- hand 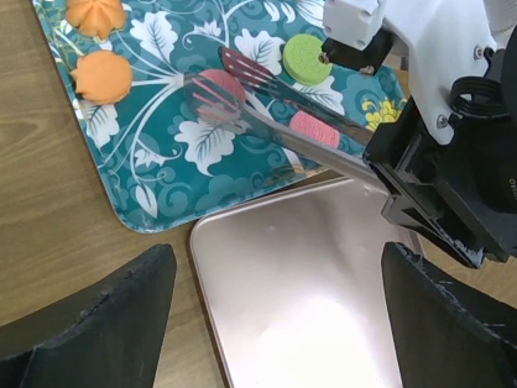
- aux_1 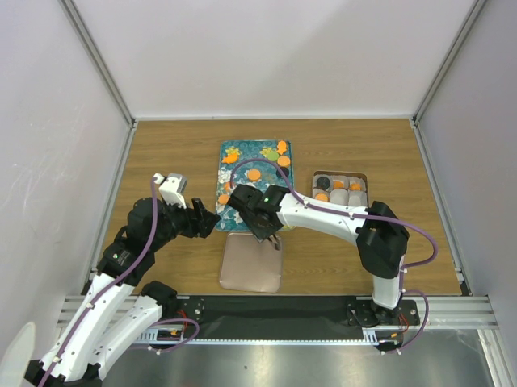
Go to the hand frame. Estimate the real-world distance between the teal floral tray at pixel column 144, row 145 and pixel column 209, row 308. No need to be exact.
126 mm
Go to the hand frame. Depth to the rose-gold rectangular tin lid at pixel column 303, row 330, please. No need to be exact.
361 mm
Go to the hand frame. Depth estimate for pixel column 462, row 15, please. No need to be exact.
180 mm
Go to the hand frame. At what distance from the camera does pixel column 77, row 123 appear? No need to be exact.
346 mm
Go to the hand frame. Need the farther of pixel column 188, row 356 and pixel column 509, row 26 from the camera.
pixel column 509, row 26
